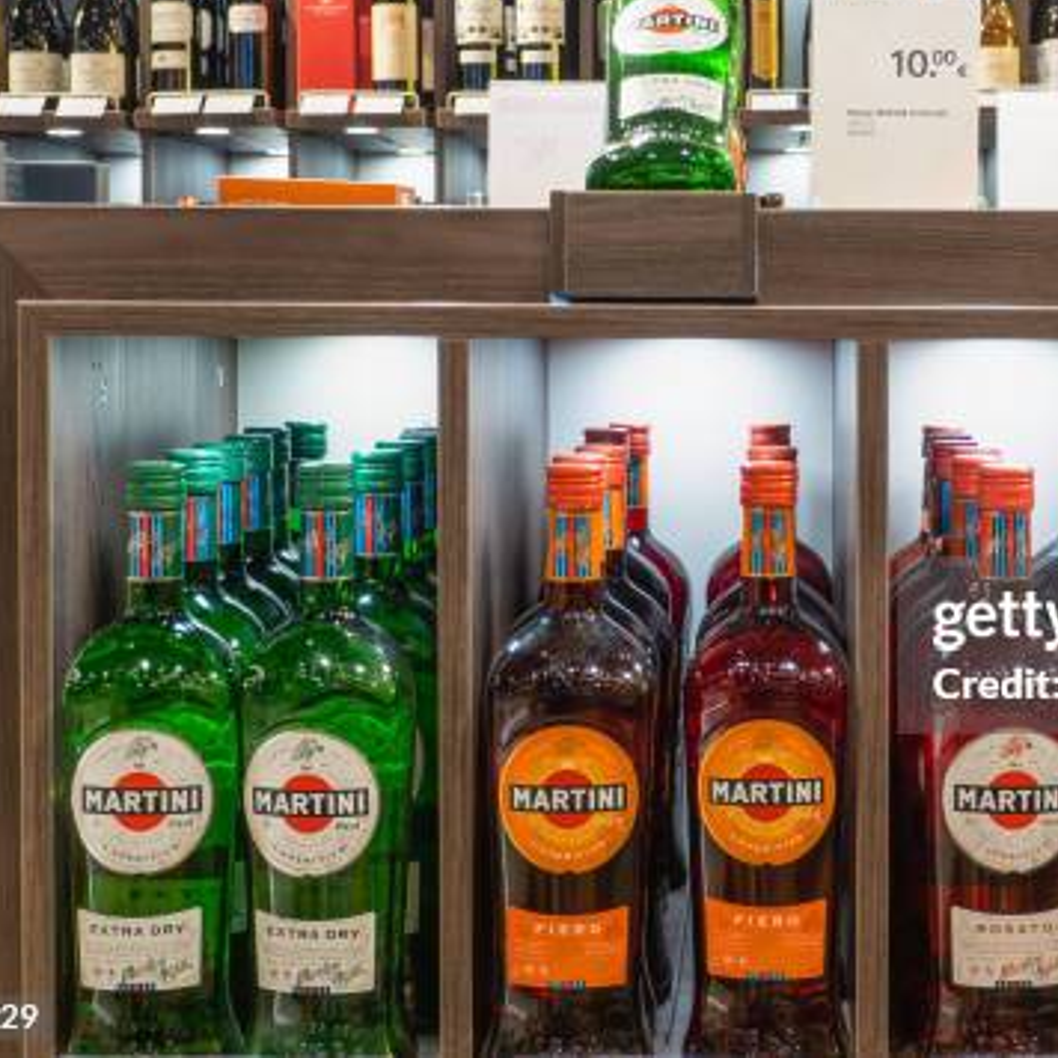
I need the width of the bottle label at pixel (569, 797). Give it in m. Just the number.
0.07
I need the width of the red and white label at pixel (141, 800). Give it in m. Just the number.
0.08
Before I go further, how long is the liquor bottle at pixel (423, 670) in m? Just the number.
0.32
